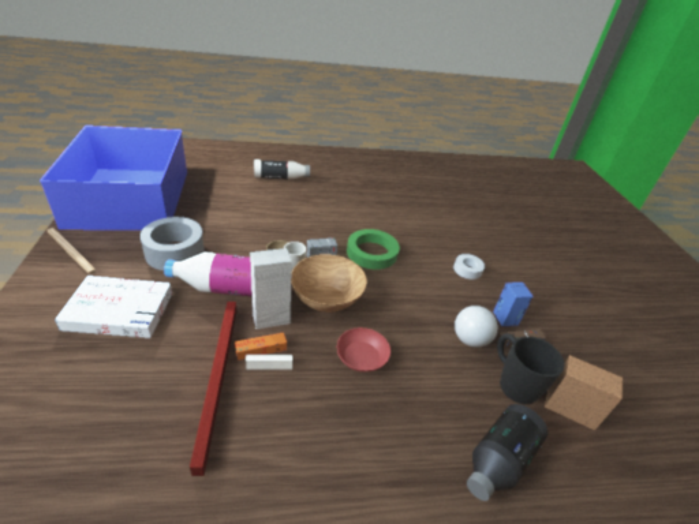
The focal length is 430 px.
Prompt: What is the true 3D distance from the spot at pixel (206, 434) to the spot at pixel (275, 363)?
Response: around 14 centimeters

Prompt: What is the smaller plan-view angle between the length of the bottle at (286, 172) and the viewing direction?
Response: around 79 deg

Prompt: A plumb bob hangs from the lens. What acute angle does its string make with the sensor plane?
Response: around 39 deg

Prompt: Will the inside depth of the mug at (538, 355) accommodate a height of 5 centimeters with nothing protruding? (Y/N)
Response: Y

